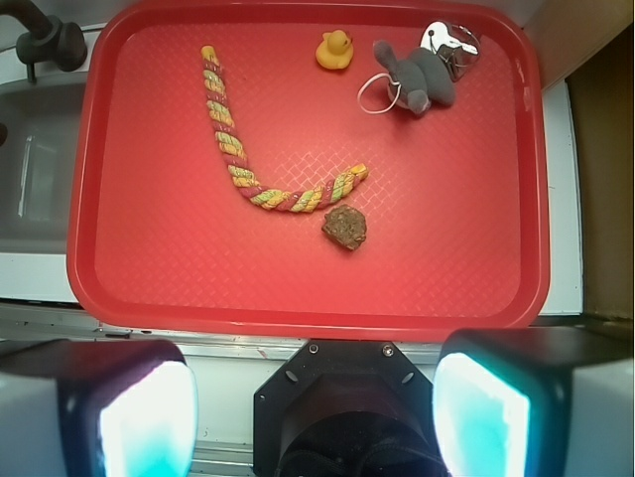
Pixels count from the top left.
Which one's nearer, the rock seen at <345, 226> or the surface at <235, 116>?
The rock seen at <345, 226> is closer to the camera.
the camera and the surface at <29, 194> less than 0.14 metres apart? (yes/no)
No
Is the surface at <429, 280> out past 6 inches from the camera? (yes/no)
Yes
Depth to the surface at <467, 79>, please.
Estimated at 288 millimetres.
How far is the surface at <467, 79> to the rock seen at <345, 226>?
About 182 millimetres apart.
